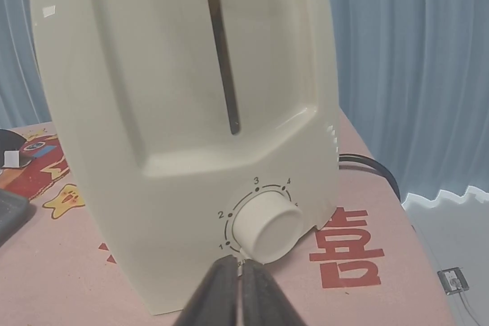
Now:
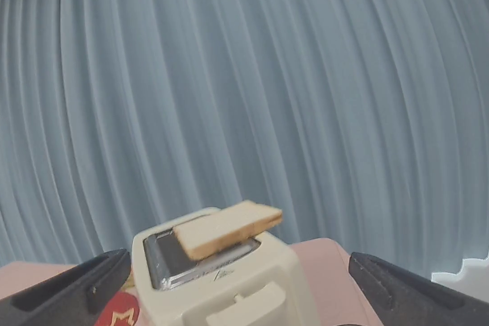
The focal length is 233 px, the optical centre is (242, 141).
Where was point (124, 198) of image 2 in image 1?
hidden
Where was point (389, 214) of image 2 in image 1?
[382, 117]
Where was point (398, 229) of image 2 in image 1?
[387, 136]
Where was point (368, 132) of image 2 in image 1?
[378, 24]
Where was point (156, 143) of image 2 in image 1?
hidden
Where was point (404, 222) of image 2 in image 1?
[395, 130]
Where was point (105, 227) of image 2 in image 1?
hidden
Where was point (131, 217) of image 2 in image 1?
hidden
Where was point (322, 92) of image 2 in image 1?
out of view
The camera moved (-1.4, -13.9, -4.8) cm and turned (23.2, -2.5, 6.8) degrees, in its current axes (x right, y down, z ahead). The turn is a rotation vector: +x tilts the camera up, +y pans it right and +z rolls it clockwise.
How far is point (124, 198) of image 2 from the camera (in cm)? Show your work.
In image 1: hidden, so can't triangulate
Estimated depth: about 107.1 cm
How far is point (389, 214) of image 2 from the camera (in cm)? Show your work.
In image 1: (382, 117)
Lens distortion: too large to triangulate
Estimated depth: about 89.8 cm
